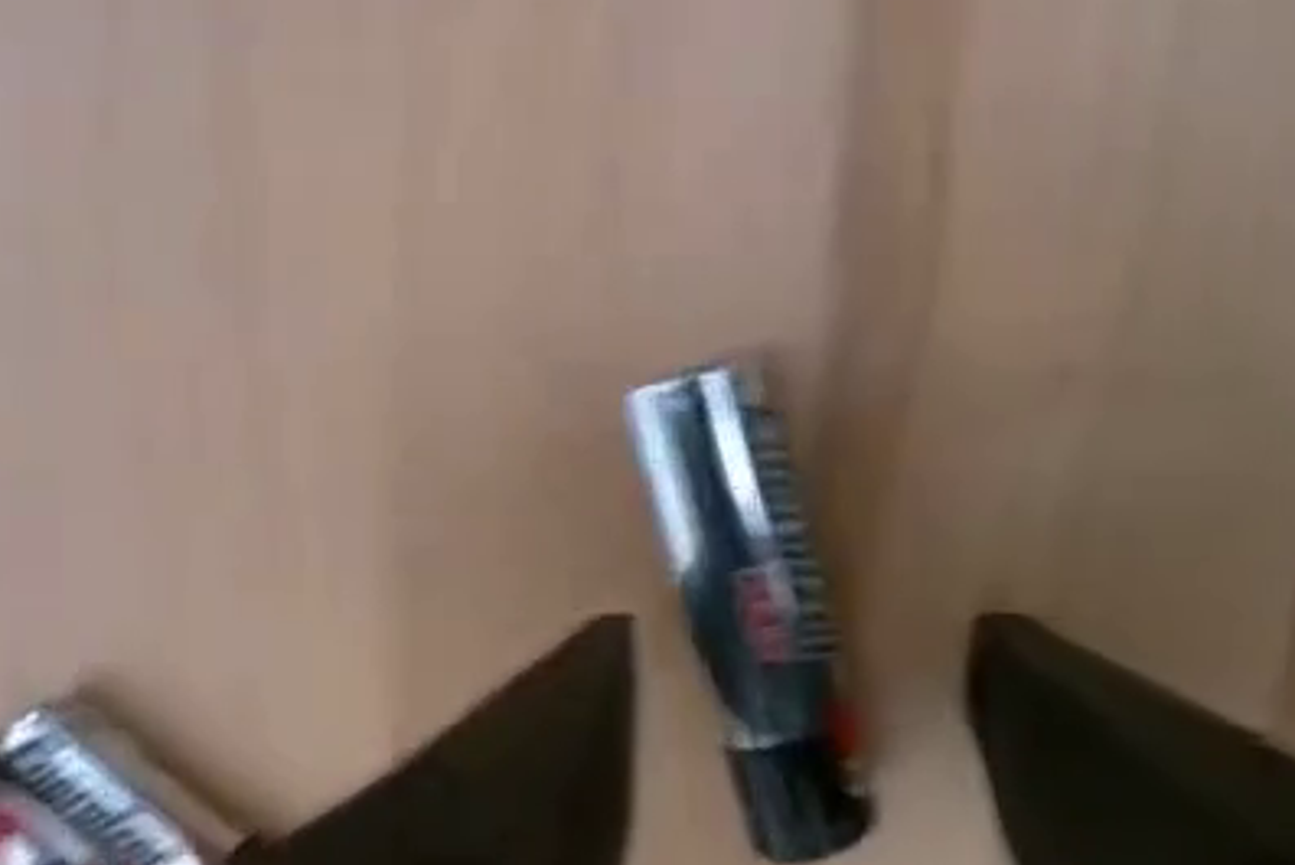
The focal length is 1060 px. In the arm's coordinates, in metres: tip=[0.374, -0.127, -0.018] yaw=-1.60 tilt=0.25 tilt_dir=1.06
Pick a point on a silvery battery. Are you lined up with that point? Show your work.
Silvery battery: pixel (745, 582)
Going straight down, the gripper lands at: (811, 671)
Offset right in the image ≈ -0.003 m
Offset up in the image ≈ 0.015 m
Image right, in the arm's axes = (cos(yaw), sin(yaw)) = (cos(-1.60), sin(-1.60)) = (-0.029, -1.000)
Image up, in the arm's axes = (-sin(yaw), cos(yaw)) = (1.000, -0.029)
Move = offset right * image right + offset up * image up = -0.003 * (-0.029, -1.000) + 0.015 * (1.000, -0.029) = (0.015, 0.003) m
Goal = tip + move = (0.374, -0.127) + (0.015, 0.003) = (0.389, -0.124) m
Distance to move = sqrt(0.015^2 + 0.003^2) = 0.015 m
Lined up (within 0.02 m)? 0.015 < 0.02, so yes
